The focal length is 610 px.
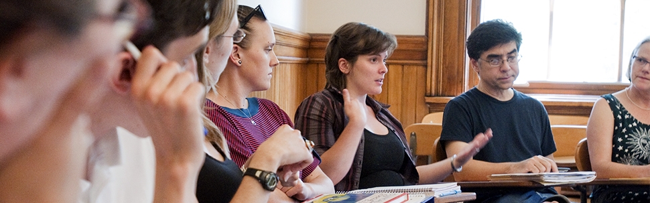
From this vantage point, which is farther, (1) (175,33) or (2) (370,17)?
(2) (370,17)

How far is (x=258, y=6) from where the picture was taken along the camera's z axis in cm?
198

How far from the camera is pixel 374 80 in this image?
8.32 ft

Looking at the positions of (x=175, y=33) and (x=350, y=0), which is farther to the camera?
(x=350, y=0)

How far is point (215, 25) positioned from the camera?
1.16 metres

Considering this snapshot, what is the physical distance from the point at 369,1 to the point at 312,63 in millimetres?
622

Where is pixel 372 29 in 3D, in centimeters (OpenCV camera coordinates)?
(20, -30, 256)

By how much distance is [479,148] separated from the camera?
238cm

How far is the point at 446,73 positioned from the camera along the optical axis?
4.53m

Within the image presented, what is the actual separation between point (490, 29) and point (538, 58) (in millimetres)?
2209

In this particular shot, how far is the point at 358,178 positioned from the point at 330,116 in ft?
0.85

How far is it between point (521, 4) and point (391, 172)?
2.84 meters

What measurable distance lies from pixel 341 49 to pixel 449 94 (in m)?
2.13

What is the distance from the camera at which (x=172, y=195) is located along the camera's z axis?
2.14 feet

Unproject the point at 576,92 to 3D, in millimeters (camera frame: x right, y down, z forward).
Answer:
(1915, -71, 4645)

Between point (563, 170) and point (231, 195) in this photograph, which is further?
point (563, 170)

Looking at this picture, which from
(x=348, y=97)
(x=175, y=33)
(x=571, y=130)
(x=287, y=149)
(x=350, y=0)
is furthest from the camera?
(x=350, y=0)

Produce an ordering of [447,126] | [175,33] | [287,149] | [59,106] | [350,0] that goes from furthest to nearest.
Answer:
[350,0] → [447,126] → [287,149] → [175,33] → [59,106]

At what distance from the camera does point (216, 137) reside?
1473 mm

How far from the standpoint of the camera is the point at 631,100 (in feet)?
9.19

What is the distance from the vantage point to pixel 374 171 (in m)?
2.37

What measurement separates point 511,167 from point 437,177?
0.98 feet

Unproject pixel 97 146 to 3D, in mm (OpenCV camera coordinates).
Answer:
(-268, 53, 720)
